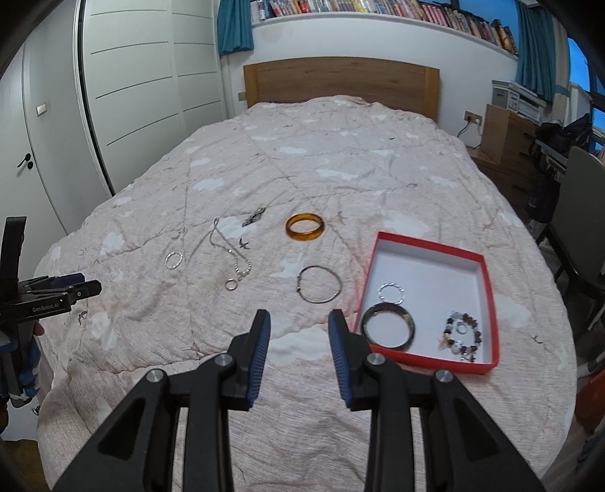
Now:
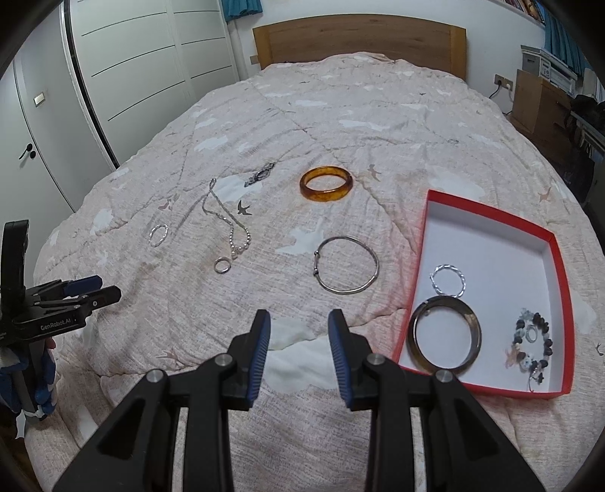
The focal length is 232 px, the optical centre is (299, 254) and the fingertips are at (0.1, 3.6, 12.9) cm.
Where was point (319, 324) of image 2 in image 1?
[301, 321]
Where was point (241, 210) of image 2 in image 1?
[242, 245]
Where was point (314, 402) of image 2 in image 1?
[301, 369]
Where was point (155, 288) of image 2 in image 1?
[176, 300]
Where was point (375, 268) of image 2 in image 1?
[339, 286]
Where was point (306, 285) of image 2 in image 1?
[292, 297]
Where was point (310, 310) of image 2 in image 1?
[295, 312]
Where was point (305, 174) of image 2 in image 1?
[289, 219]
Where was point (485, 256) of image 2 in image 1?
[423, 276]
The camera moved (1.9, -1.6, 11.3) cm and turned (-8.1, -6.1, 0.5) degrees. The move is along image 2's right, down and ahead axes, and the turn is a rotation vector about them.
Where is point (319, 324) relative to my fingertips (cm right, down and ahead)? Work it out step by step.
Match in image 1: (301, 321)
Lens distortion: small
Corrected for the turn = (301, 321) rotated by (8.1, 6.1, -0.5) degrees = (326, 287)
Disparity in y = 287 − 324 = -37 px
Pixels from centre = 287 − 254 = 33 px
Depth = (focal length × move down − pixels from centre × move ahead) ÷ disparity = (232 × (-1.6) − 33 × 11.3) ÷ (-37) = (-371.2 − 372.9) ÷ (-37) = -744.1 ÷ (-37) = 20.1 cm
Right of the camera ≈ 1.8 cm
Down from the camera ≈ 6.3 cm
From the fingertips = (right, down, depth) − fingertips = (1.8, 6.3, 20.1) − (0.1, 3.6, 12.9) = (1.7, 2.7, 7.2) cm
Between the fingers? no
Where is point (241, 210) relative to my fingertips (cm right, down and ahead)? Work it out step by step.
Match in image 1: (242, 245)
Lens distortion: small
Corrected for the turn = (242, 245) rotated by (8.1, 6.1, -0.5) degrees = (267, 213)
Disparity in x = 267 − 241 = 26 px
Pixels from centre = 267 − 299 = -32 px
Depth = (focal length × move right − pixels from centre × move ahead) ÷ disparity = (232 × 1.9 − (-32) × 11.3) ÷ 26 = (440.8 − (-361.6)) ÷ 26 = 802.4 ÷ 26 = 30.9 cm
Right of the camera ≈ -8.0 cm
Down from the camera ≈ -6.1 cm
From the fingertips = (right, down, depth) − fingertips = (-8.0, -6.1, 30.9) − (0.1, 3.6, 12.9) = (-8.1, -9.7, 18.0) cm
Between the fingers? no
